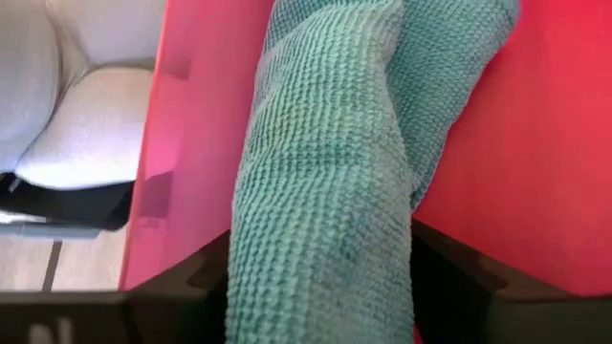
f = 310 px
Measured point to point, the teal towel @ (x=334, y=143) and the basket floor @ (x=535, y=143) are 0.077 m apart.
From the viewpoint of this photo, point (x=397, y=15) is 0.083 m away.
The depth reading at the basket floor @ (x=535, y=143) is 0.100 m.
